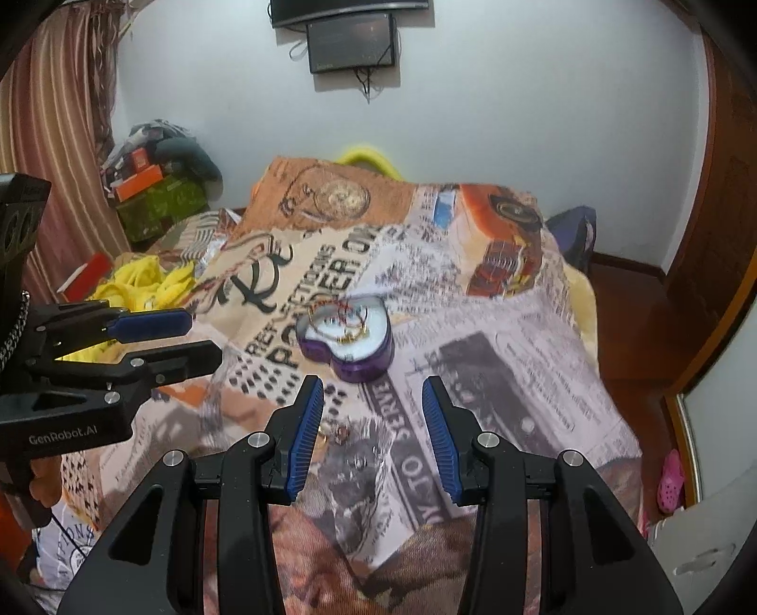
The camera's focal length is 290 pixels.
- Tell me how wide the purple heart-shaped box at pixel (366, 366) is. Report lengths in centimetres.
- Looks like 9.7 centimetres.
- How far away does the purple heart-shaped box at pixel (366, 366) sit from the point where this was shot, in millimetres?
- The camera is 263 millimetres from the purple heart-shaped box at pixel (366, 366).
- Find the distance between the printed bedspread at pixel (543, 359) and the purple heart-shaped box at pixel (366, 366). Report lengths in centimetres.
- About 18.5 centimetres.
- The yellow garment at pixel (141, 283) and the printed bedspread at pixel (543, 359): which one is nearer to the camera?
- The printed bedspread, I think.
